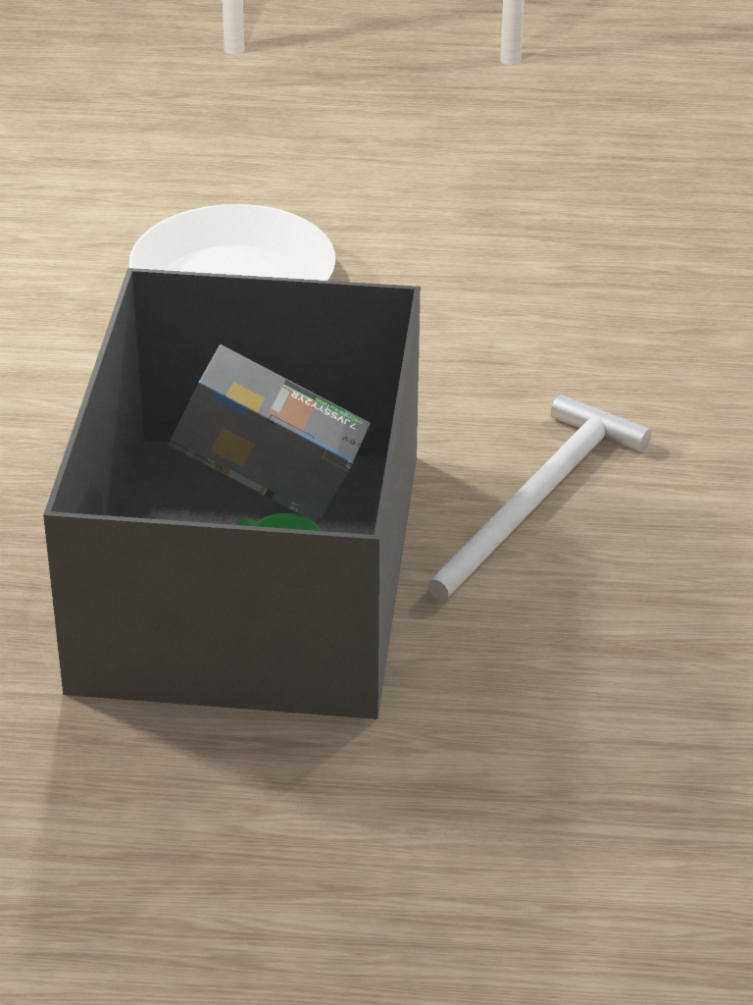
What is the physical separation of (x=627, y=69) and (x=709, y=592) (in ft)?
3.532

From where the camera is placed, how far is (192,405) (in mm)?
2214

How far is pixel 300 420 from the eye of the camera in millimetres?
2216

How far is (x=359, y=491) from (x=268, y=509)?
0.100m

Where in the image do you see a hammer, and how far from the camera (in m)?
(539, 486), 2.402 m

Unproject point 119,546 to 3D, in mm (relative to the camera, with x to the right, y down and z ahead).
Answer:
(-230, 39, 2065)

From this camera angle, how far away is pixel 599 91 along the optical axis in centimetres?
309.7

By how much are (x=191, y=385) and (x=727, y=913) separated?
2.703ft

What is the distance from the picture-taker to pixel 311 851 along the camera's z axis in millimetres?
2038

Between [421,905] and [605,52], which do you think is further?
[605,52]

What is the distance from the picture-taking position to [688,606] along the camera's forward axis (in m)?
2.294

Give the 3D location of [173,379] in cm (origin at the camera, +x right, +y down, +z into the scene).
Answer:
(-21.4, -13.0, 243.7)

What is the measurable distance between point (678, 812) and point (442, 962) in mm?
277

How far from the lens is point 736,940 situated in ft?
6.439

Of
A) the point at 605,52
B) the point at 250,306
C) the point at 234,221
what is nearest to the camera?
the point at 250,306

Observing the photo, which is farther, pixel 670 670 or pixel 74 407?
pixel 74 407

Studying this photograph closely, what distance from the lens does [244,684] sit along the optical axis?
215.6cm

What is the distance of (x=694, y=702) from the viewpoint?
2.188 m
